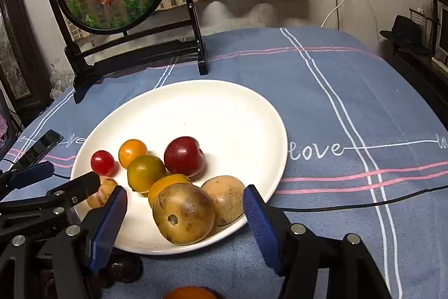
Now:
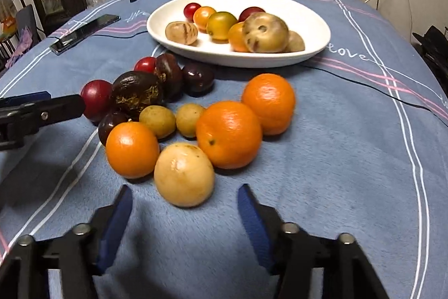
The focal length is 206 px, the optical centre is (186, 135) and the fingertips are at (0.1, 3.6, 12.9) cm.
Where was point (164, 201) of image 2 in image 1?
out of view
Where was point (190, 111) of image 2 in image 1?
out of view
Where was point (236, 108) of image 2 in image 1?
out of view
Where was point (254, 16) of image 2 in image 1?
[165, 196]
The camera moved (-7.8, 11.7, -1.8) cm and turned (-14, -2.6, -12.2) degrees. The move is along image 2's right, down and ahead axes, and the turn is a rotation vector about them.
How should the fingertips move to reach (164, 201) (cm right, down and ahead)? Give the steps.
Match in image 1: out of view, so can't triangulate
Depth by eye: about 13.1 cm
Right of the camera = (x - centre x) * depth / focal length = (164 - 186) * 13.1 / 206 = -1.4 cm
Down from the camera = (y - centre y) * depth / focal length = (201 - 135) * 13.1 / 206 = 4.2 cm
From the fingertips = (right, down, depth) - fingertips = (-1.4, 4.2, 13.1) - (0.1, 3.6, 12.9) = (-1.5, 0.6, 0.2) cm
Between the fingers? yes
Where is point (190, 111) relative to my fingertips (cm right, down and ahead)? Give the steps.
Match in image 1: out of view, so can't triangulate
Depth by eye: about 15.1 cm
Right of the camera = (x - centre x) * depth / focal length = (190 - 186) * 15.1 / 206 = 0.3 cm
Down from the camera = (y - centre y) * depth / focal length = (111 - 135) * 15.1 / 206 = -1.8 cm
From the fingertips = (right, down, depth) - fingertips = (0.3, -1.8, 15.1) - (0.1, 3.6, 12.9) = (0.2, -5.4, 2.2) cm
Between the fingers? no
